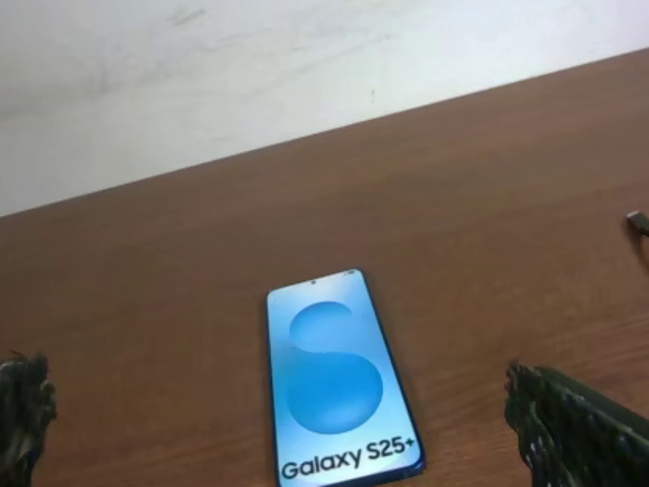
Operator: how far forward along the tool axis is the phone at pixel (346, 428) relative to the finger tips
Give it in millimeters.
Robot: 119 mm
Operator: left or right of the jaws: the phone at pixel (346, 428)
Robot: right
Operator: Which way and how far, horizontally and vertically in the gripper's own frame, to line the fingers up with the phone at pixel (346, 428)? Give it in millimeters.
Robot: right: 30 mm, down: 151 mm
